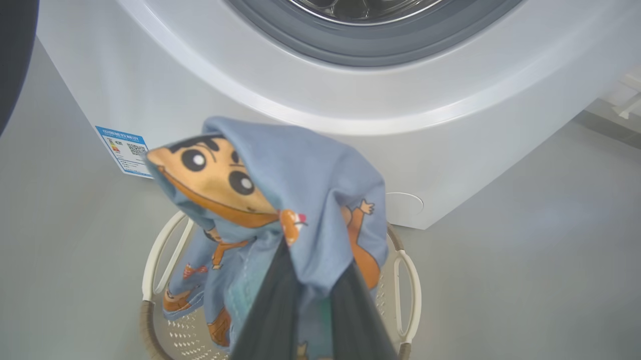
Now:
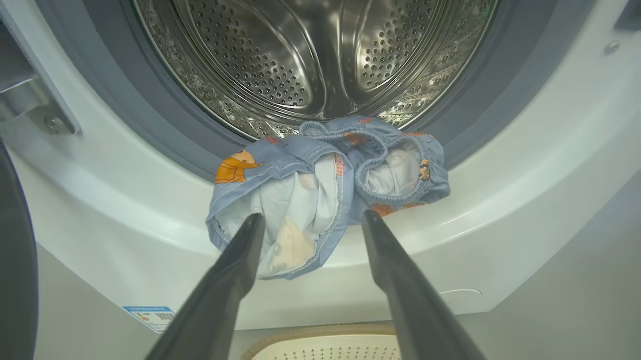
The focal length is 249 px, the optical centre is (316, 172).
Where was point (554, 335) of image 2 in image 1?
[465, 258]
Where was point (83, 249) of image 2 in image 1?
[74, 35]
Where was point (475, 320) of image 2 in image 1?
[408, 232]
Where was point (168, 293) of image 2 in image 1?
[147, 119]
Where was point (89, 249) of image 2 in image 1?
[80, 37]
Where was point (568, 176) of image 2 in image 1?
[529, 90]
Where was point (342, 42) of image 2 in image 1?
out of view
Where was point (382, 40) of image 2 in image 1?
out of view
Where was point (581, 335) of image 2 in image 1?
[487, 265]
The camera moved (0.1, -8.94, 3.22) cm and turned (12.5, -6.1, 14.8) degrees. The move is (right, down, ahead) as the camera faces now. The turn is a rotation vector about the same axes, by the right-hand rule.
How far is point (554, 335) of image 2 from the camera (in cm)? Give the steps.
In image 1: (465, 258)
Lens distortion: too large to triangulate
Estimated depth ~ 39.0 cm
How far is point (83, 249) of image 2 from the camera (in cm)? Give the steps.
In image 1: (74, 35)
Lens distortion: too large to triangulate
Estimated depth ~ 22.5 cm
